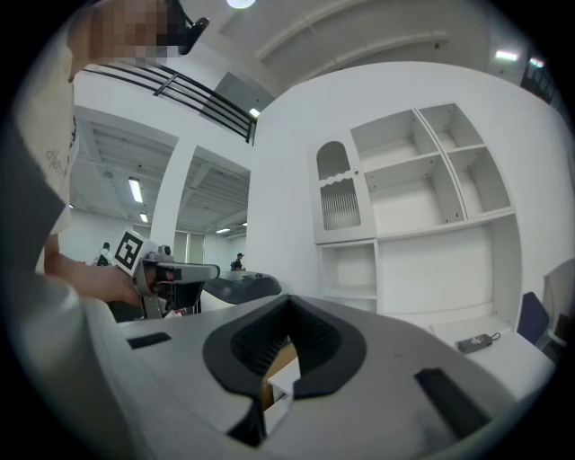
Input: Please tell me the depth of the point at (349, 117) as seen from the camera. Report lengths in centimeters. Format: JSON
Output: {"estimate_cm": 93.3}
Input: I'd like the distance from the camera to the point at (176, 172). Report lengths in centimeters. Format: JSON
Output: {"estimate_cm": 103.8}
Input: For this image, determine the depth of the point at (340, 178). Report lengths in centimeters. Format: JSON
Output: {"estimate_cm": 66.1}
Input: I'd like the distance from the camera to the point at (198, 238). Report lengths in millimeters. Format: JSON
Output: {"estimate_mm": 5476}
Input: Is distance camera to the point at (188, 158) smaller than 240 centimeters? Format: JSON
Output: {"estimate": true}
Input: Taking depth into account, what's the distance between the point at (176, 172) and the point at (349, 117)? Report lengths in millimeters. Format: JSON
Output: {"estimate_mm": 1671}
